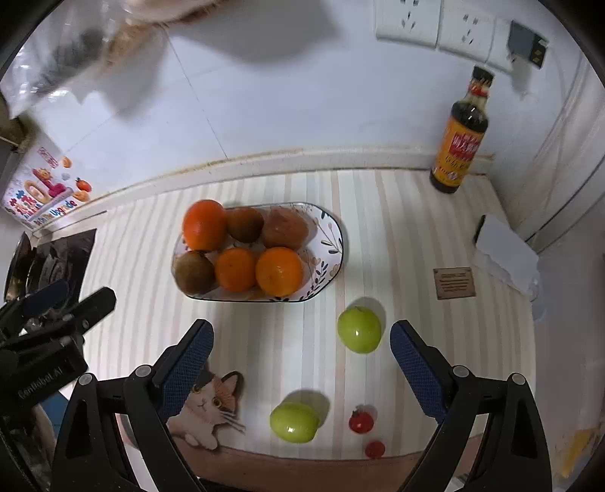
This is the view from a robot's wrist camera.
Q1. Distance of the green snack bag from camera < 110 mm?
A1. I don't see a green snack bag.

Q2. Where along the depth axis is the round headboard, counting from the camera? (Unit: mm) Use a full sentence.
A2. I can't see the round headboard here.

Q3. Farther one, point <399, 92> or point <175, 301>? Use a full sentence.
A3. When point <399, 92> and point <175, 301> are compared by camera distance, the farther is point <175, 301>.

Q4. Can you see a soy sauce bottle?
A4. yep

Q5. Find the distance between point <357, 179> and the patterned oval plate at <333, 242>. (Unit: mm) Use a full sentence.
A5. The distance of point <357, 179> from the patterned oval plate at <333, 242> is about 149 mm.

